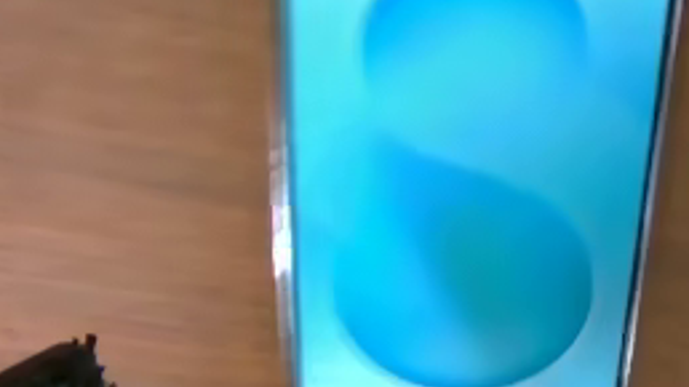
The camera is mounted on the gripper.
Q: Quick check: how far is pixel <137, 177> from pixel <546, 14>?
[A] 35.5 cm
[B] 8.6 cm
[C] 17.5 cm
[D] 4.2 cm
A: B
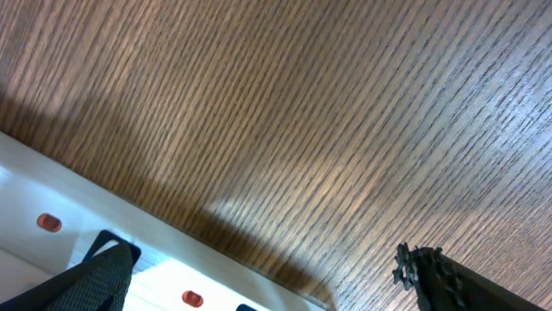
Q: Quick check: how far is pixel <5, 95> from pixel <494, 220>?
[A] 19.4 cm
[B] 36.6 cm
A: A
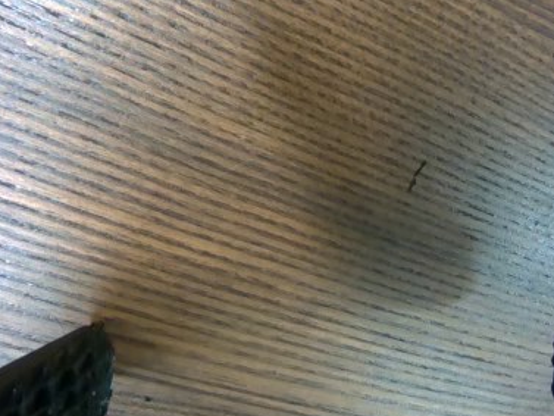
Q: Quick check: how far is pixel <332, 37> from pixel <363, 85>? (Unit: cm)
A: 1.1 cm.
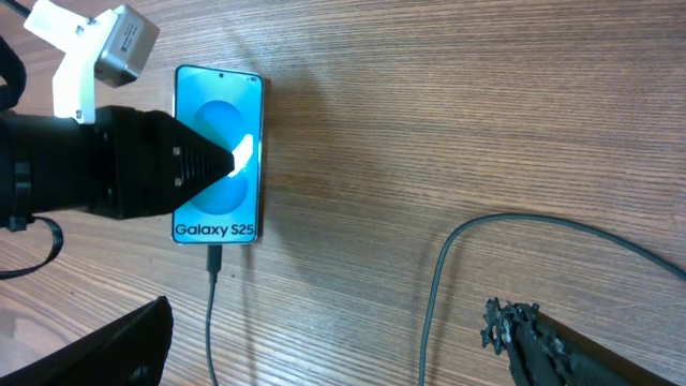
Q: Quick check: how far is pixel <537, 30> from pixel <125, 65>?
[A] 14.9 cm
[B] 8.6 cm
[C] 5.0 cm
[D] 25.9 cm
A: D
